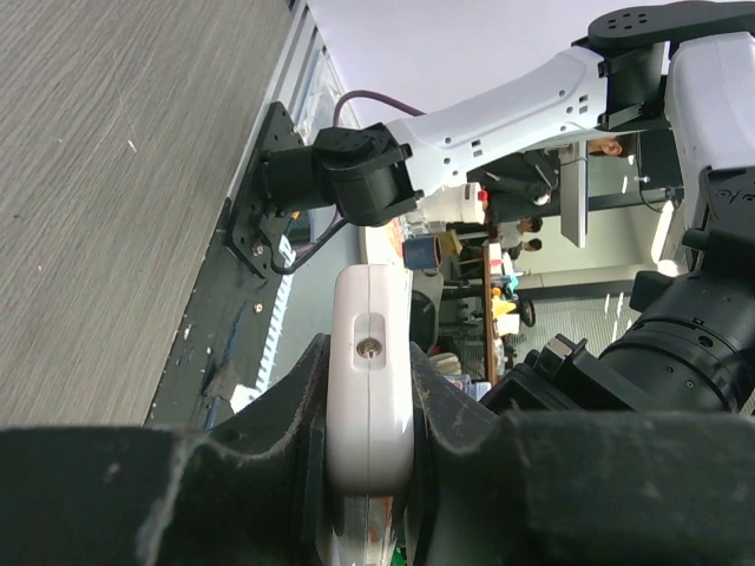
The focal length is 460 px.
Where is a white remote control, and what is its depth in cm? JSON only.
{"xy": [371, 423], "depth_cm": 8.5}
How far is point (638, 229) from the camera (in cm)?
401.5
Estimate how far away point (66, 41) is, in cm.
27.5
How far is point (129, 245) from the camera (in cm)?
30.7
